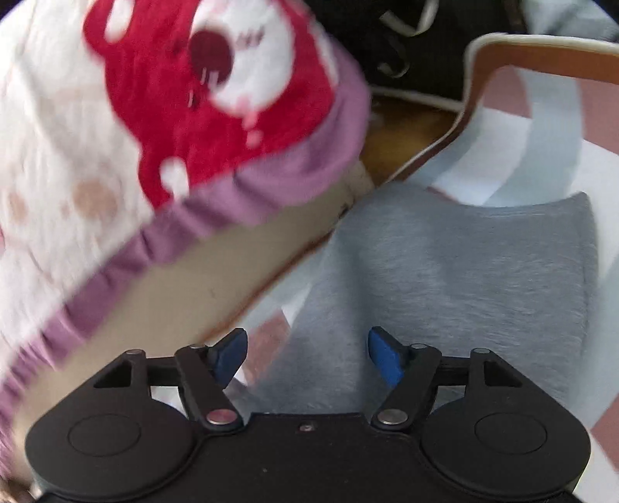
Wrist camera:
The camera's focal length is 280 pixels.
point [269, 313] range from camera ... 27.7 centimetres.
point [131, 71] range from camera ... 13.9 centimetres.
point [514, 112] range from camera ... 18.3 centimetres.
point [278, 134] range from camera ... 16.9 centimetres.
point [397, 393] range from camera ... 6.2 centimetres.
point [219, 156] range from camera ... 18.1 centimetres.
